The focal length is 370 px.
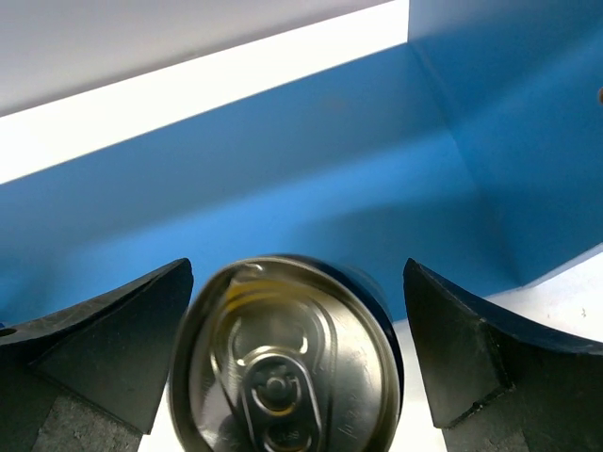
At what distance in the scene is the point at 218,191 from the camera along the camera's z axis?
0.266 m

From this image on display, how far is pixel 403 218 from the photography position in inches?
9.14

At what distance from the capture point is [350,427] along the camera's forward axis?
0.104 metres

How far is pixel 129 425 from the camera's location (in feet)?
0.328

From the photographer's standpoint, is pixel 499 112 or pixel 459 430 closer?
pixel 459 430

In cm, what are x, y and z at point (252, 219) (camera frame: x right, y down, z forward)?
(-3.8, -0.3, 25.3)

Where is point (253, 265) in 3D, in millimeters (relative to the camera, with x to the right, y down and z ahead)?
(-18, 13, 119)

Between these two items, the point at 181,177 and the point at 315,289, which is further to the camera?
the point at 181,177

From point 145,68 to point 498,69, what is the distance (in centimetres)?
30.5

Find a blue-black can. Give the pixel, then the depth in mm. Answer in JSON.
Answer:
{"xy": [284, 367], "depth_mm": 108}

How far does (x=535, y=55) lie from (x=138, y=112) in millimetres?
295

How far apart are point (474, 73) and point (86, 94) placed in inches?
12.98

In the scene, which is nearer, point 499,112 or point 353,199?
point 499,112

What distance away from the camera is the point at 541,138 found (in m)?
0.140

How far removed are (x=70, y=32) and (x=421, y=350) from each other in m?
0.353

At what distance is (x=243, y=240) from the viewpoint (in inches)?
9.83

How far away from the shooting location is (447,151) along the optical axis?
0.789ft

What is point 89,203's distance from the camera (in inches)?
11.28
